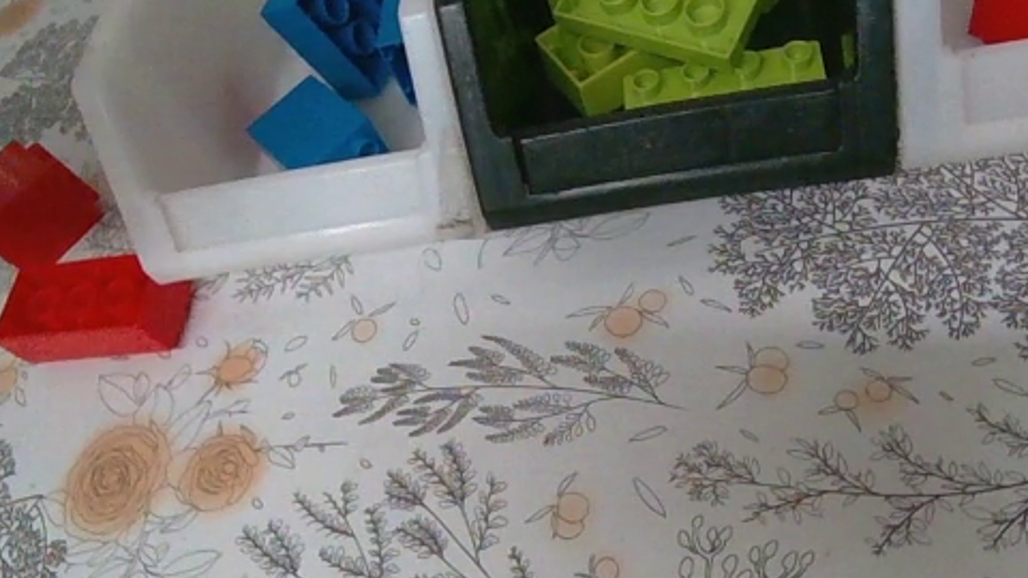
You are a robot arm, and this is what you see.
**To pan the camera from the red lego located at (71, 309) toward the blue lego located at (322, 9), which way should it not turn, left or right?**
Left.

**To find the red lego located at (71, 309) in the image after spotting the blue lego located at (322, 9), should I look left or right?**
Left.

